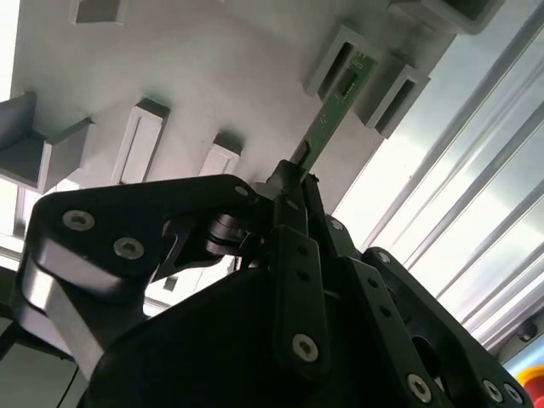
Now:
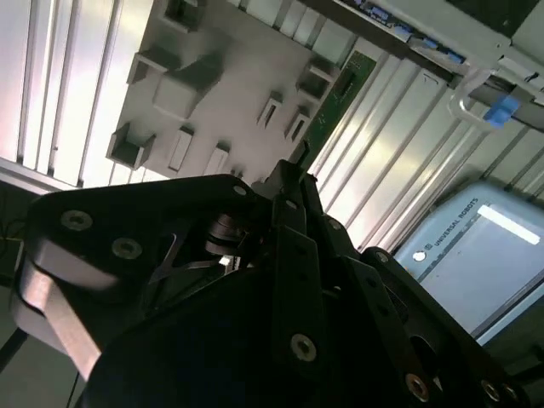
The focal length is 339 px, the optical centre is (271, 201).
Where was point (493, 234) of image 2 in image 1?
out of view
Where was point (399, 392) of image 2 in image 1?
on the gripper
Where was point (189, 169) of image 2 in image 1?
hidden
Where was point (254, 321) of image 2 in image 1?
on the gripper
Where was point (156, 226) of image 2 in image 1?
on the gripper
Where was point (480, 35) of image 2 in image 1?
out of view
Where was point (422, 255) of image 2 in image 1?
out of view
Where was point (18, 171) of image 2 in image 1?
out of view
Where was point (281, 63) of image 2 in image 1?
out of view
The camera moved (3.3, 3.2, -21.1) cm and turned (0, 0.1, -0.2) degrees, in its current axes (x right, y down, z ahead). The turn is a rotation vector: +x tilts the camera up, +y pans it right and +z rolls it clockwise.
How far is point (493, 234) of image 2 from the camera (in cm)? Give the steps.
Match in image 1: out of view, so can't triangulate
Estimated depth ~ 44.0 cm
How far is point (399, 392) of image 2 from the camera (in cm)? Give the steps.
Match in image 1: it moves with the camera, so can't triangulate
Estimated depth ~ 6.3 cm
